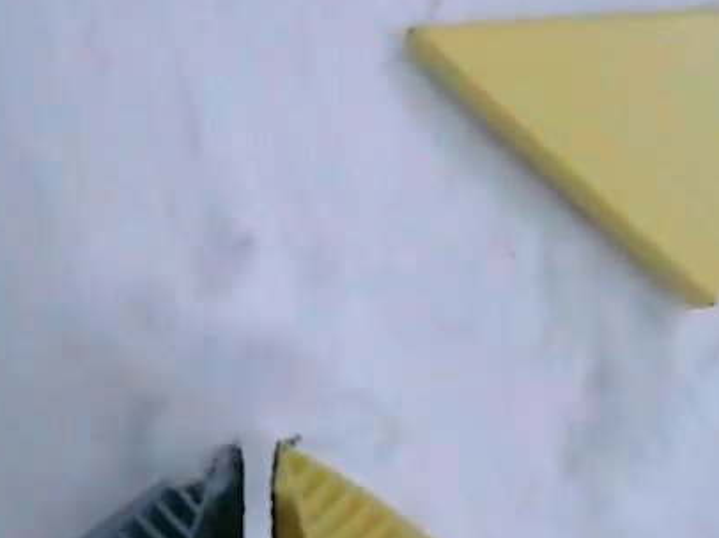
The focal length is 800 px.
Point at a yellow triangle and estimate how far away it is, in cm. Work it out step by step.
Location: (696, 128)
Opposite edges: (631, 14), (642, 260)
Span in pixels = sqrt((642 - 631)^2 + (260 - 14)^2) = 246 px
Physical span: about 3.7 cm
Depth = focal length * physical span / span in pixels = 800 * 3.7 / 246 = 12.0 cm
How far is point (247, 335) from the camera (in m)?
0.132
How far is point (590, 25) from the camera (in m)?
0.121
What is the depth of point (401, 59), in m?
0.130
